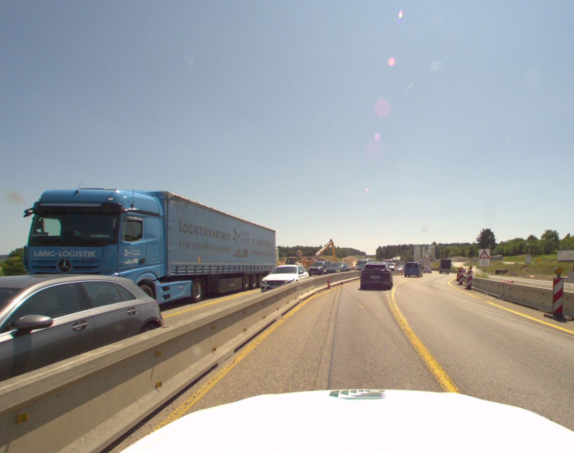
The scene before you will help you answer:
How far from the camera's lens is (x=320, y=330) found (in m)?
7.47

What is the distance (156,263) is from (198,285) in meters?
3.55

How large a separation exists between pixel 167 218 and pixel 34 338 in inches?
357

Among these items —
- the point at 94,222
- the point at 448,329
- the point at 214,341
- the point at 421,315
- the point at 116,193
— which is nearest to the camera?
the point at 214,341

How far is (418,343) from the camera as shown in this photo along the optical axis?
5.90 metres

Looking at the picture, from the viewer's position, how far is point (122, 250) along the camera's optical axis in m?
10.4

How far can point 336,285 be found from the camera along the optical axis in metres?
22.8

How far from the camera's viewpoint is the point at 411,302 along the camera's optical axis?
12421mm

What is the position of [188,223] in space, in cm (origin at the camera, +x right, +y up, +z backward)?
(-361, 4, -1409)

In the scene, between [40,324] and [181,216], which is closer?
[40,324]

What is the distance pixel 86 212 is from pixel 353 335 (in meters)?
8.17

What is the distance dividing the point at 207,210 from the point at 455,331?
11.6 metres

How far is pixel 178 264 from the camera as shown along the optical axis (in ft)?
43.7

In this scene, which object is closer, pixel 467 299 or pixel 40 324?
pixel 40 324

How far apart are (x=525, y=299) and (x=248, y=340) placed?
10.7 meters

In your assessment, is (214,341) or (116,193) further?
(116,193)

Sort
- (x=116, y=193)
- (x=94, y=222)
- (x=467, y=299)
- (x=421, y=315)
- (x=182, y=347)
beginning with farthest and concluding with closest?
(x=467, y=299) > (x=94, y=222) > (x=116, y=193) > (x=421, y=315) > (x=182, y=347)

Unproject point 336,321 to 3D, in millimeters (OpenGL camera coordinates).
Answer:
(1284, -2372, -8388)

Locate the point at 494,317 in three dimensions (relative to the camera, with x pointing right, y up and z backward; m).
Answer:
(5.98, -2.57, -8.74)

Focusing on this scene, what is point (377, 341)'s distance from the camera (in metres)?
6.02

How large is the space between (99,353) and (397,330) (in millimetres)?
5754

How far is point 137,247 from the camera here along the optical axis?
10941 mm

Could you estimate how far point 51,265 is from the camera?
10.4 m
